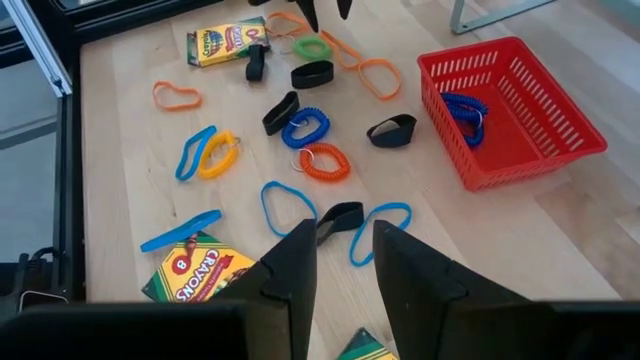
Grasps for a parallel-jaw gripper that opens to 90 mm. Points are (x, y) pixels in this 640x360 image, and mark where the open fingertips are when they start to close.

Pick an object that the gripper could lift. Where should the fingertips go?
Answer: [[386, 116], [395, 154]]

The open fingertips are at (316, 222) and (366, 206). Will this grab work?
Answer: Yes

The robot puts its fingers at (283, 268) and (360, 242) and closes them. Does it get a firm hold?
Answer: No

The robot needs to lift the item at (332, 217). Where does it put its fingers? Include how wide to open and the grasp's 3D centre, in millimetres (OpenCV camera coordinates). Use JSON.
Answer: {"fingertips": [[332, 202], [351, 240]], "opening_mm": 43, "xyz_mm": [22, 40, 309]}

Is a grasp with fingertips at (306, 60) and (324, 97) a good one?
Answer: Yes

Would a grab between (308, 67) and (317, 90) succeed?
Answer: Yes

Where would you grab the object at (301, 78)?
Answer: [[281, 83], [344, 71]]

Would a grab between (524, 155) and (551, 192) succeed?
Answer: Yes

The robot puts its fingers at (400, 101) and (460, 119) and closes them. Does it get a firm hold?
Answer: Yes

